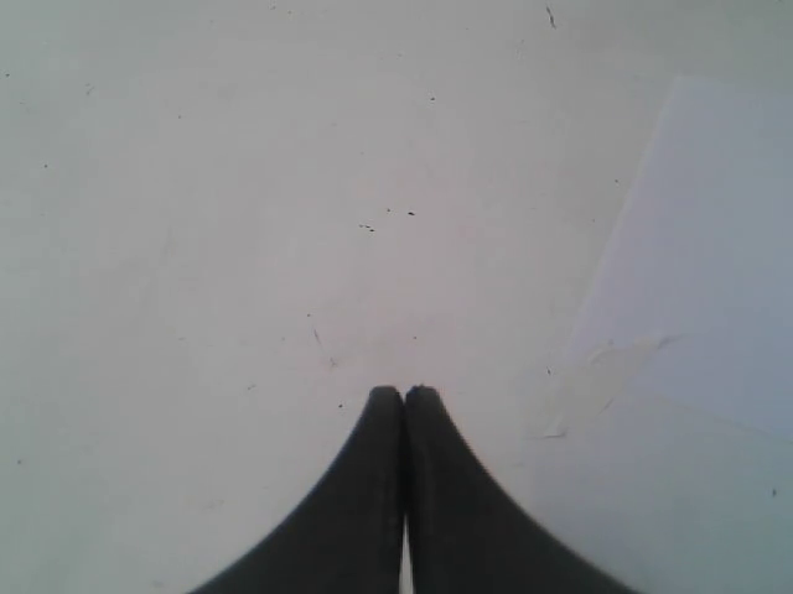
**Question:** Work out how far the gripper fingertips are from the paper at column 708, row 248.
**Answer:** The paper at column 708, row 248 is 22.3 centimeters away.

